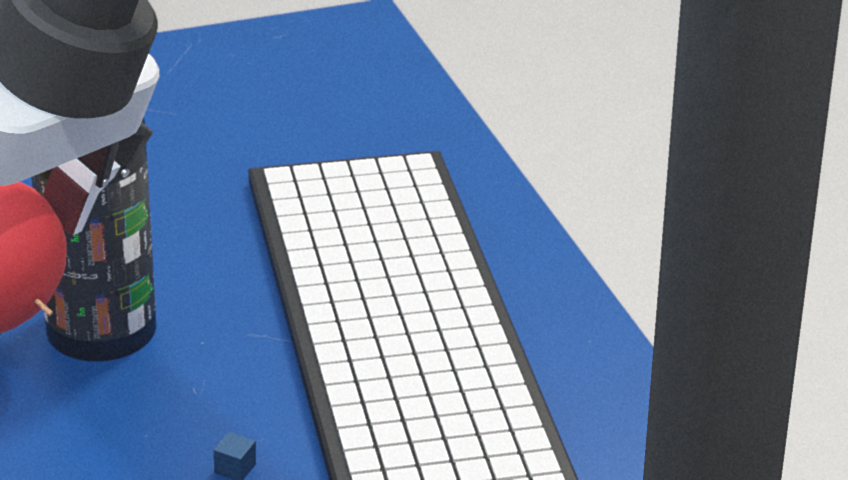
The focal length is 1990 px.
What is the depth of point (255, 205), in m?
1.293
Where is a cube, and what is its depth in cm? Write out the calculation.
Pixel: (234, 456)
Opposite edges: (213, 450), (255, 463)
Size in the image = sqrt((255 - 213)^2 + (463 - 450)^2) = 44 px
Actual size ≈ 2.5 cm
Distance = focal length * actual size / size in the image = 1990 * 2.5 / 44 = 113.1 cm
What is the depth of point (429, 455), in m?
1.078
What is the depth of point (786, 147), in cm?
55.5
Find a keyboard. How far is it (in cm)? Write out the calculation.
Pixel: (401, 325)
Opposite edges: (296, 355), (502, 300)
Size in the image = sqrt((502 - 296)^2 + (355 - 300)^2) = 213 px
Actual size ≈ 13.3 cm
Distance = focal length * actual size / size in the image = 1990 * 13.3 / 213 = 124.3 cm
